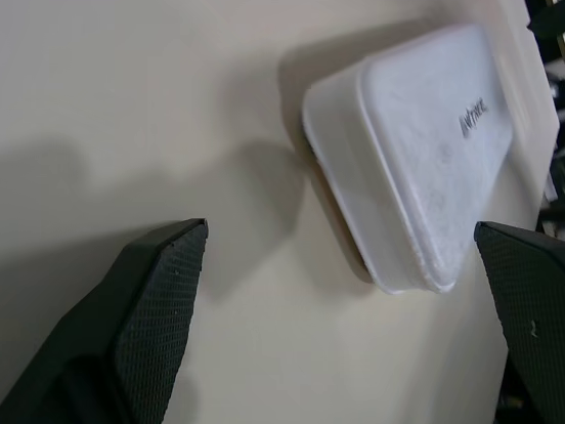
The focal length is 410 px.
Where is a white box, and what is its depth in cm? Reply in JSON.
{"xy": [407, 129], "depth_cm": 12.9}
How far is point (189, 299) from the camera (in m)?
0.087
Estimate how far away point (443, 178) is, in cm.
14.4
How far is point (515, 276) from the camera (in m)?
0.083
